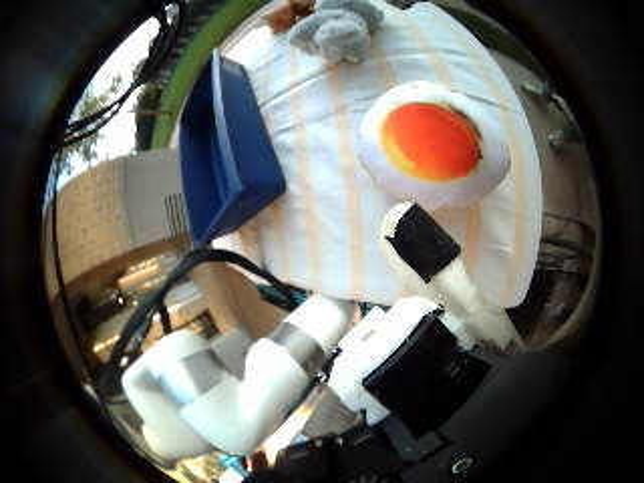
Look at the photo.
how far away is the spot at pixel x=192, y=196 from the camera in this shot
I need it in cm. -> 26.9 centimeters.
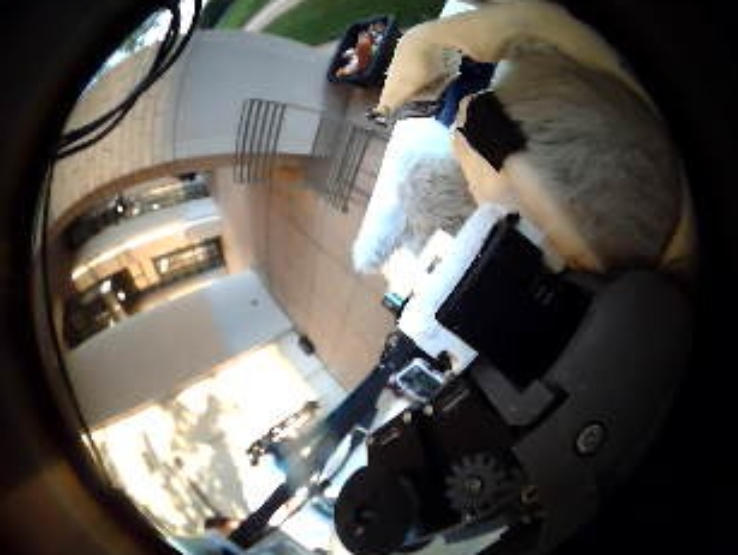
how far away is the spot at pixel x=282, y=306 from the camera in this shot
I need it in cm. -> 331.0 centimeters.
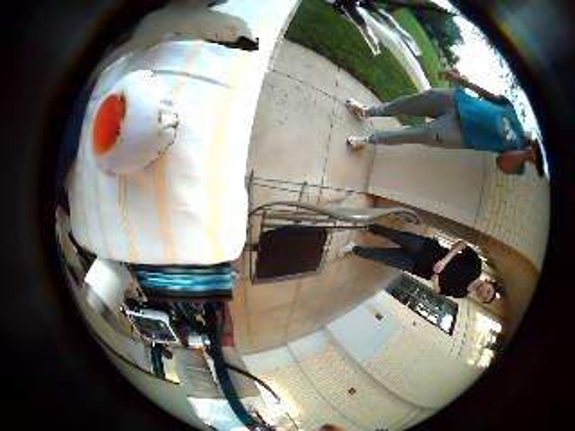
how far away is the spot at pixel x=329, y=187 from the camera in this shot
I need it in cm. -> 117.4 centimeters.
